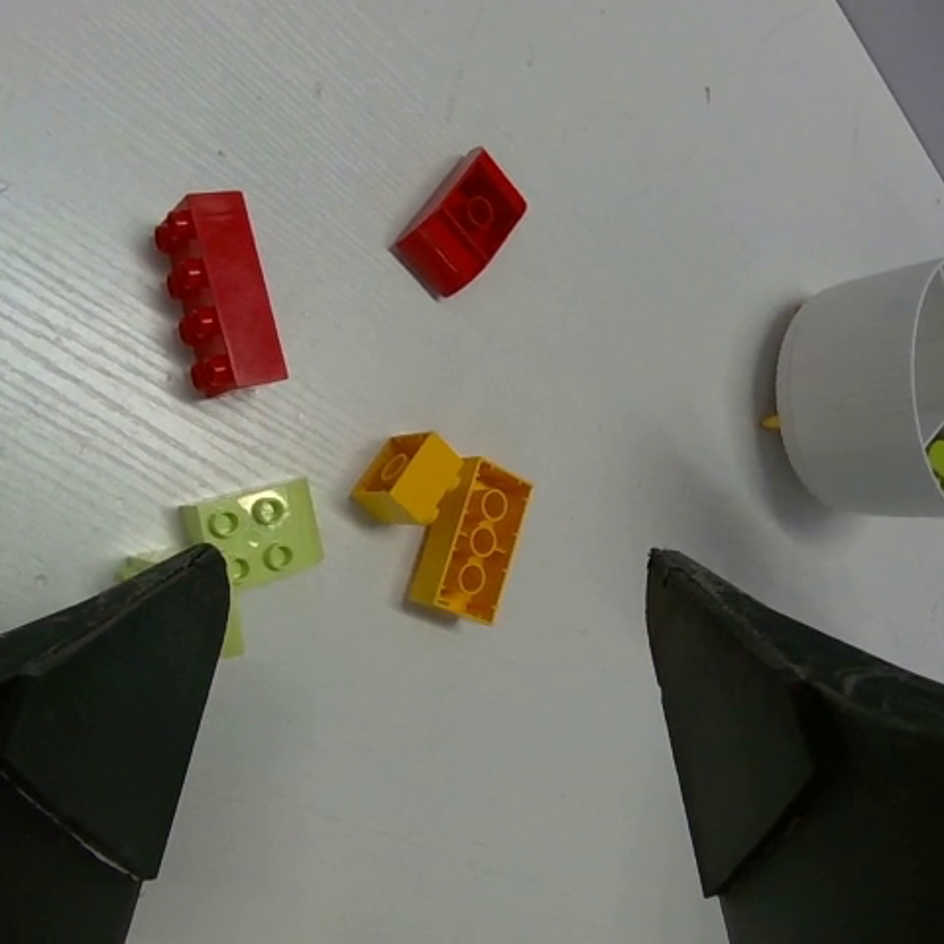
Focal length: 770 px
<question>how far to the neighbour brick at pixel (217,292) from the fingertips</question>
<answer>Approximately 145 millimetres.</answer>
